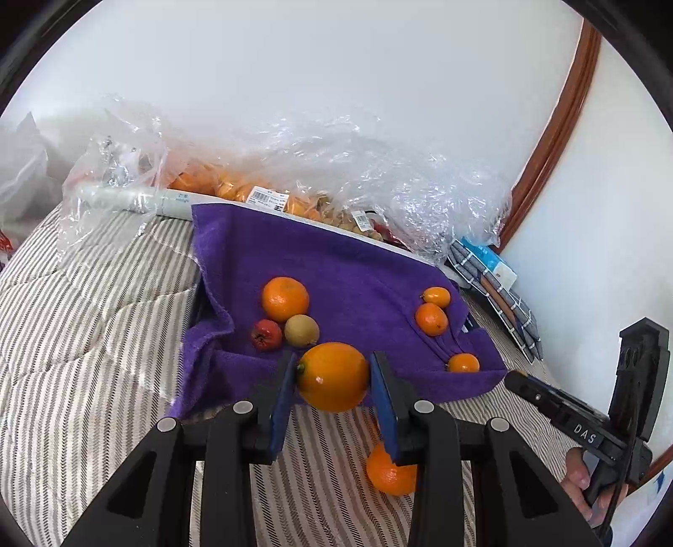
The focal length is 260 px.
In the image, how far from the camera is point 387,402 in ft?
0.27

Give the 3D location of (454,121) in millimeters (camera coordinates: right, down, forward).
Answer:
(255, -355, 413)

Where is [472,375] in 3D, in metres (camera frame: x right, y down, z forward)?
(0.136, 0.082, 0.215)

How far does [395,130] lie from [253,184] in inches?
11.06

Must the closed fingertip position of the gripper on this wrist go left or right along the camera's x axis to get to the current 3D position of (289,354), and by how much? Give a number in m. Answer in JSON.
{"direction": "left", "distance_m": 0.019}

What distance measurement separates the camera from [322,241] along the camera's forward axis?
0.32 meters

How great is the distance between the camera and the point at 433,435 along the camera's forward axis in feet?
0.21

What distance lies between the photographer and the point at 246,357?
13.9 centimetres

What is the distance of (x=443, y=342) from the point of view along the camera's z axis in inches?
11.24

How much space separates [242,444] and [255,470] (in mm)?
87

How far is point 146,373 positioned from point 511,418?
37.9 centimetres

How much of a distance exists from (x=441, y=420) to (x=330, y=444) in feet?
0.37

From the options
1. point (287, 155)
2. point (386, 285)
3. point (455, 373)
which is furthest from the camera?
point (287, 155)

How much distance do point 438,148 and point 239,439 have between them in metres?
0.58

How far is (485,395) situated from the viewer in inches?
10.04

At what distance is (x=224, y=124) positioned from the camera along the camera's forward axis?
32.4 centimetres

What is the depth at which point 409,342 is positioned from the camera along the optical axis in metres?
0.27

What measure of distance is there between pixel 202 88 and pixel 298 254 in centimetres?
32.2

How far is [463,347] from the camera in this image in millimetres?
294

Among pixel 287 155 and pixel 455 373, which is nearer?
pixel 455 373

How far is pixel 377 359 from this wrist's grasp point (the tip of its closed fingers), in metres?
0.03

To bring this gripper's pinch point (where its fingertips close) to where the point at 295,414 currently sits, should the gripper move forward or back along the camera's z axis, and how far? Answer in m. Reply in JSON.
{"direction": "forward", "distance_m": 0.032}

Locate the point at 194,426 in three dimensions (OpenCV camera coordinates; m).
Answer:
(-0.046, 0.045, 0.068)

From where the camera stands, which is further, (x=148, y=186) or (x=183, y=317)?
(x=148, y=186)

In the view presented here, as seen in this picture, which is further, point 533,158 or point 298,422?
point 533,158

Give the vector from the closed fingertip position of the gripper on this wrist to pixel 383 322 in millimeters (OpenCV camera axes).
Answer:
(55, -1, 143)

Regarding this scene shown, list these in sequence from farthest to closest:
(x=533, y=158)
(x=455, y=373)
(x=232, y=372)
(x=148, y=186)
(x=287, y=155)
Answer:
(x=533, y=158)
(x=287, y=155)
(x=148, y=186)
(x=455, y=373)
(x=232, y=372)
